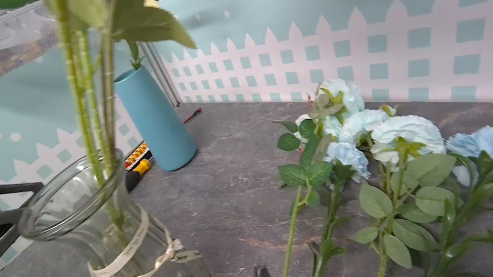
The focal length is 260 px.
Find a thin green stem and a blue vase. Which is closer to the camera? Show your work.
Thin green stem: pixel (383, 254), depth: about 27.5 cm
Blue vase: pixel (170, 142), depth: about 55.7 cm
Comparison: 27.5 < 55.7
Closer: thin green stem
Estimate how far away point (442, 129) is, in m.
0.38
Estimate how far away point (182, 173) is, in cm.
57.5
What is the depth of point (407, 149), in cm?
33.7
